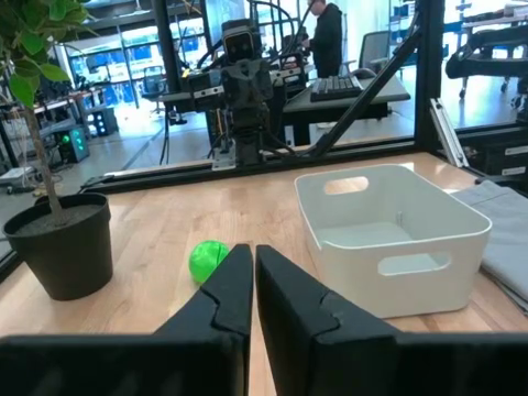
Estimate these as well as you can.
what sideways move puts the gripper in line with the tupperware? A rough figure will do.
8 in right
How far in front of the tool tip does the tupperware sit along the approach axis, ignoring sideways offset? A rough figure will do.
12 in
